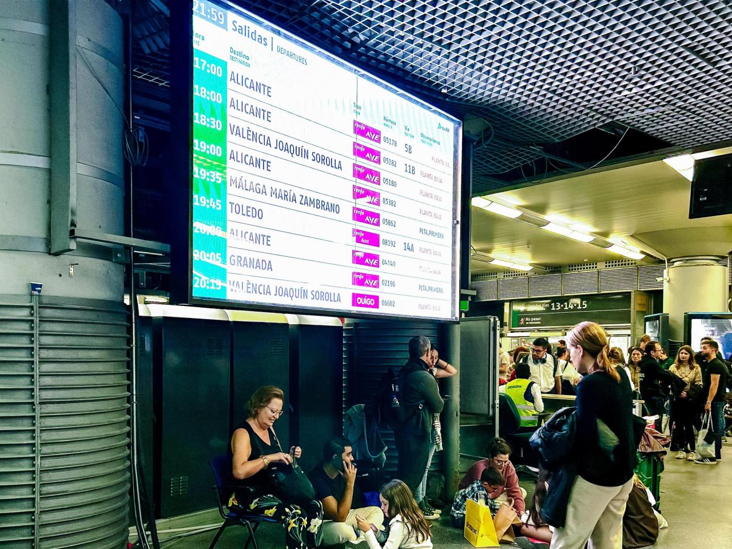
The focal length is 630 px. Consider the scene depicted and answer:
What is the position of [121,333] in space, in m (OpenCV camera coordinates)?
(-1.17, 0.28, 3.00)

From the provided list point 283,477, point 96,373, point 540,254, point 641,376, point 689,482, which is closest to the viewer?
point 96,373

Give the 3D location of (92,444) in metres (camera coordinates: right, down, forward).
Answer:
(-1.20, 0.75, 2.77)

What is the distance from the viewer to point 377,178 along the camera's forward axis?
3.99 metres

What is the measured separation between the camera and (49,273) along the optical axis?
268 cm

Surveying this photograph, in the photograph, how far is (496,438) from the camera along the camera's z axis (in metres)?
4.88

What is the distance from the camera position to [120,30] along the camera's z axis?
10.0 ft

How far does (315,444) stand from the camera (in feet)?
17.8

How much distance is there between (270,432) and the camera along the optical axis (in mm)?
3776

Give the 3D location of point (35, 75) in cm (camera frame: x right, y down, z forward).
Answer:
(-141, -85, 267)

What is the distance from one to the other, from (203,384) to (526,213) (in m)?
8.19

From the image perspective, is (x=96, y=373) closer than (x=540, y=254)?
Yes

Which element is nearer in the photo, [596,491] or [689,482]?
[596,491]

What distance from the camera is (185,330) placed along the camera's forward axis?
457 centimetres

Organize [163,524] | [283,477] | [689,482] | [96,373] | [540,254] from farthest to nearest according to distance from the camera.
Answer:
[540,254]
[689,482]
[163,524]
[283,477]
[96,373]

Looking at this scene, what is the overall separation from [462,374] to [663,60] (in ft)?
10.1

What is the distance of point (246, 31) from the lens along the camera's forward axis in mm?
3197

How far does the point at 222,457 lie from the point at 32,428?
116 centimetres

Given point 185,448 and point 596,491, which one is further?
point 185,448

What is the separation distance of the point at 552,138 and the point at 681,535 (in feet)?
11.0

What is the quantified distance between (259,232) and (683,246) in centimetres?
1213

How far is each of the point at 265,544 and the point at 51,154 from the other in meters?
2.79

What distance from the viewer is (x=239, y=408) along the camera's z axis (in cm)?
489
